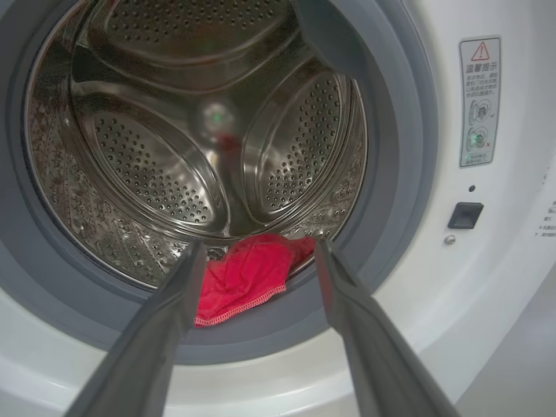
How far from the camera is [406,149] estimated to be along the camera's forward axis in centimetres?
18.1

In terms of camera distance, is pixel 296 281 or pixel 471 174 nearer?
pixel 471 174

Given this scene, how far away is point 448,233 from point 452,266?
0.114 feet

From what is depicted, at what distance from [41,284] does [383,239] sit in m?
0.258

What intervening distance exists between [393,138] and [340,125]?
340 millimetres

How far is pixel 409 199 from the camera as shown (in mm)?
199

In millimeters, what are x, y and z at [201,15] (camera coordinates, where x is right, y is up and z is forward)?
(-112, 287, 397)

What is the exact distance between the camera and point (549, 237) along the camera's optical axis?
0.216 metres

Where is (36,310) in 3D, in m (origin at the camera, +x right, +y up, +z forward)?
(-0.182, -0.078, 0.198)

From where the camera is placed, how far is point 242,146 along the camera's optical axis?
0.509 m

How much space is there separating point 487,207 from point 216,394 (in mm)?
295

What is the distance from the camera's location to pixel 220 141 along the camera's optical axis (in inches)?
19.94

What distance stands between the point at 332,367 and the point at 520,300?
0.178 m

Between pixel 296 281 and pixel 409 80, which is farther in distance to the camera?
pixel 296 281

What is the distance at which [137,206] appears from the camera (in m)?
0.529

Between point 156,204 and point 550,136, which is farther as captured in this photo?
point 156,204

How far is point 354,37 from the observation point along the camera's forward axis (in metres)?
0.151

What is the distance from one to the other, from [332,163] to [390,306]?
13.49 inches

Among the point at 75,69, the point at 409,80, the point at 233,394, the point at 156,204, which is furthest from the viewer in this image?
the point at 156,204

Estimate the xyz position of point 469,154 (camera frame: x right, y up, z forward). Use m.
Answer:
(0.128, 0.036, 0.192)

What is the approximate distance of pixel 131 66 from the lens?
0.407 metres

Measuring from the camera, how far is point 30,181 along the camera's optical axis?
21.2 cm

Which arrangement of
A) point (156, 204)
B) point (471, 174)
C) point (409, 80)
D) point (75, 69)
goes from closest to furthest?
point (409, 80) → point (471, 174) → point (75, 69) → point (156, 204)
